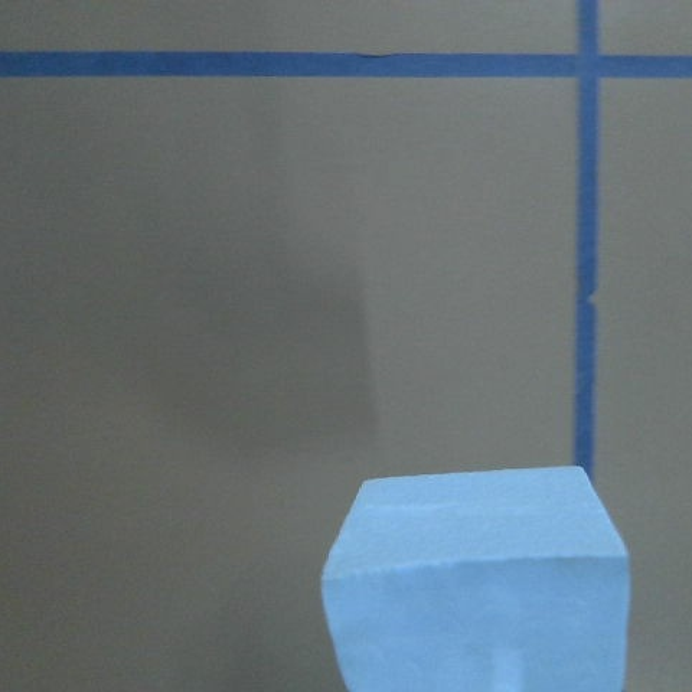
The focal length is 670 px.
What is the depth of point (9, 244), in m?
0.270
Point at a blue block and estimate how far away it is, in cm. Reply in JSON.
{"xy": [470, 583], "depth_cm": 14.3}
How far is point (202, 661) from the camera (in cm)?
29.2
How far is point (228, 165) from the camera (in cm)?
27.9
